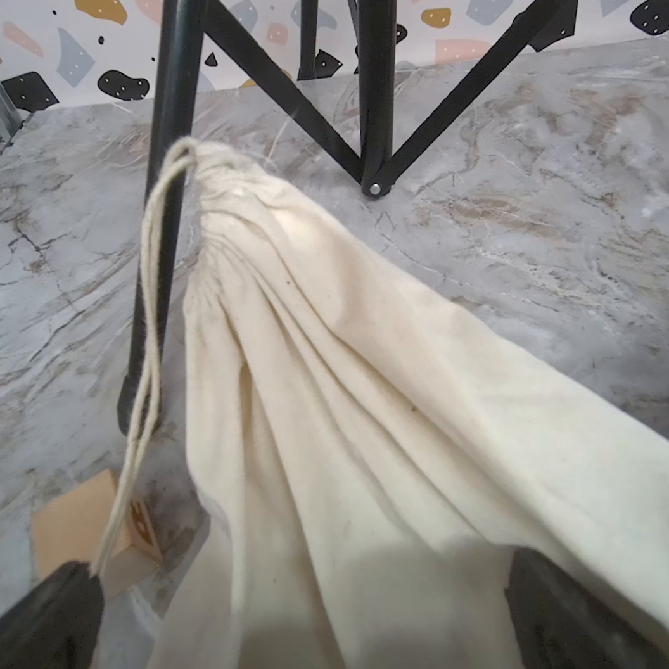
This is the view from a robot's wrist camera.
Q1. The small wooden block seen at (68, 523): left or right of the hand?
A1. left

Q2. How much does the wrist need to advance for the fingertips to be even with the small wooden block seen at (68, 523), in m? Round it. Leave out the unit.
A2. 0.04

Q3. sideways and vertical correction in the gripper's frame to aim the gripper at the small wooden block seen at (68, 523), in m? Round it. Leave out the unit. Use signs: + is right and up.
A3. [-0.08, -0.03]

